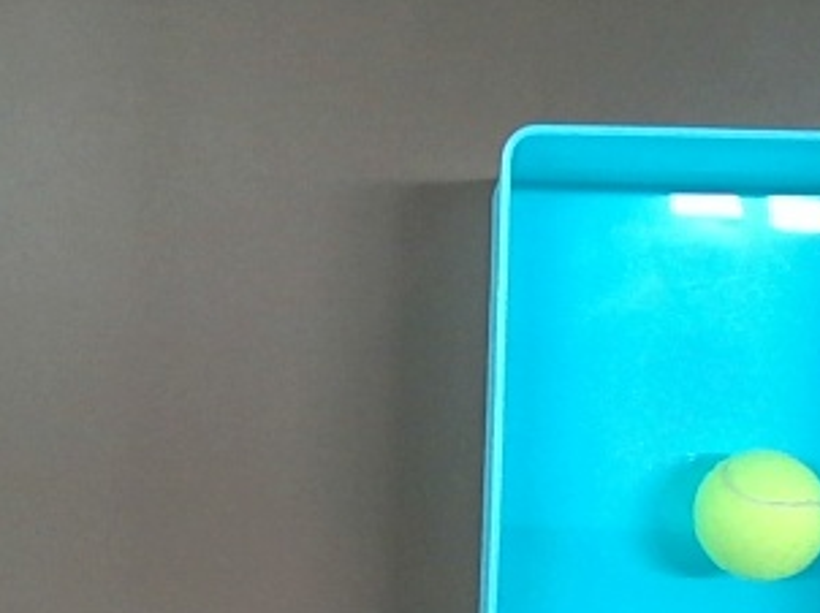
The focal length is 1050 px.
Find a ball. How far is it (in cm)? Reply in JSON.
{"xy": [761, 513], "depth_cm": 51.3}
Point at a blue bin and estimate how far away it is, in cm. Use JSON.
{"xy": [541, 462], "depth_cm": 57.2}
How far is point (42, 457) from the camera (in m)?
0.57
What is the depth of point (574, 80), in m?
0.56
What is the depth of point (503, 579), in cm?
57.7
